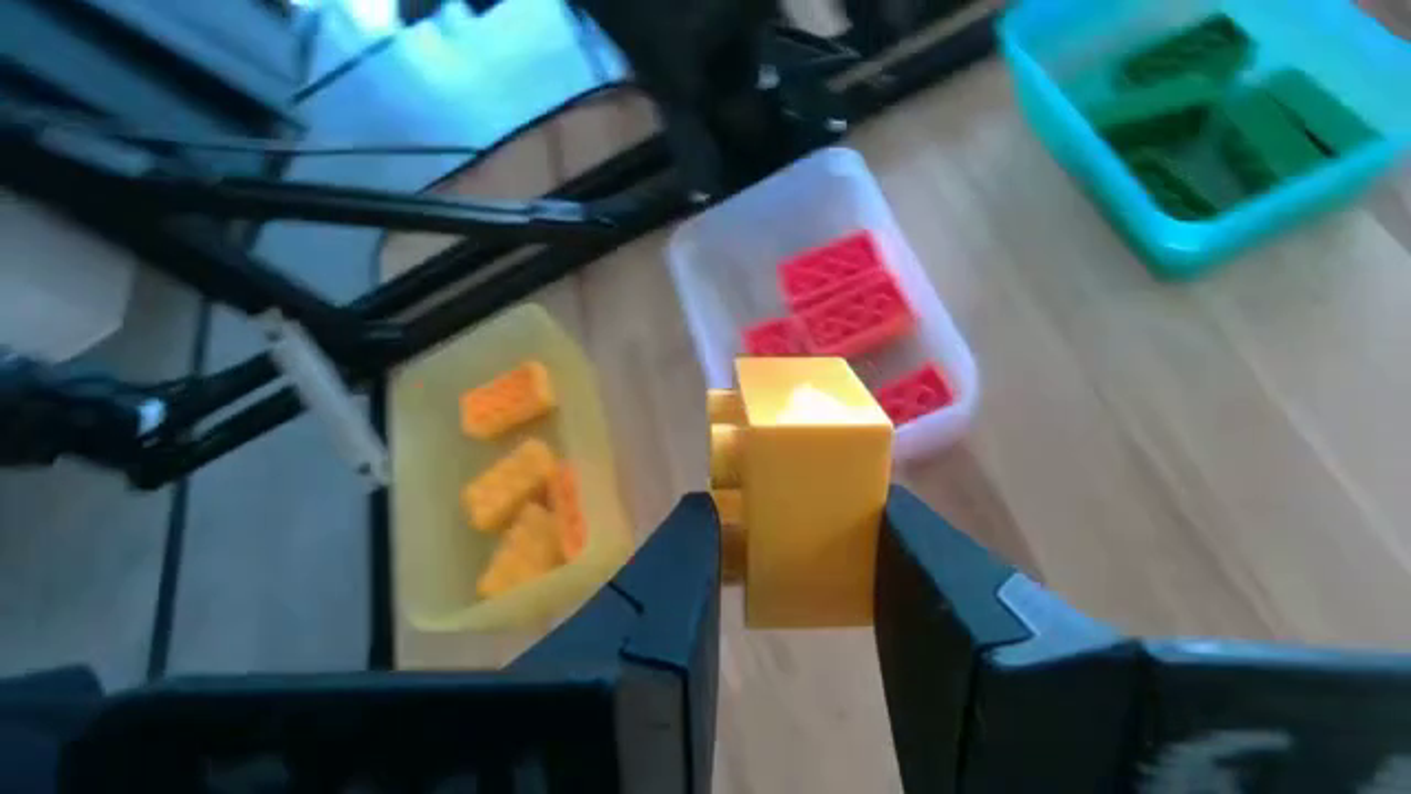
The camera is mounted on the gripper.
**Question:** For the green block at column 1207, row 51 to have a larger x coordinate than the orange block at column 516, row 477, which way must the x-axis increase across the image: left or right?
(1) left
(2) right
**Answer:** 2

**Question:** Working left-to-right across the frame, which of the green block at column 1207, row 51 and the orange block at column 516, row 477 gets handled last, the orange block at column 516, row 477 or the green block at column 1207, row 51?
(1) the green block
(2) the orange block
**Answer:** 1

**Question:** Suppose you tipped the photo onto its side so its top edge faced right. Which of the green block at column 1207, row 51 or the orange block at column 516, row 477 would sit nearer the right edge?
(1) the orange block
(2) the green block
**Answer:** 2

